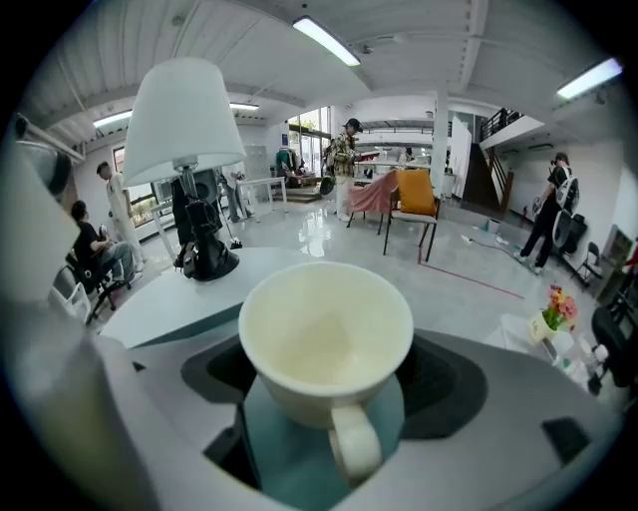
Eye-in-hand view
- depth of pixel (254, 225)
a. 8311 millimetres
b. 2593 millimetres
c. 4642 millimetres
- b
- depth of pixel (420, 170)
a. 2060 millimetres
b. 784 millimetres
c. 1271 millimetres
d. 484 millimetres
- c
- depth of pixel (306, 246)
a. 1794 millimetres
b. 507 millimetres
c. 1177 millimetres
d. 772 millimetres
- a
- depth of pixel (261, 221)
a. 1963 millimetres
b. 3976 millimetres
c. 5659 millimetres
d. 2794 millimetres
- d
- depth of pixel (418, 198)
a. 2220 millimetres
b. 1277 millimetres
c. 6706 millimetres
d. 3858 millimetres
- b
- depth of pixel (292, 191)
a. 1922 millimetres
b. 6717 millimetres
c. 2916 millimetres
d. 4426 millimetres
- d
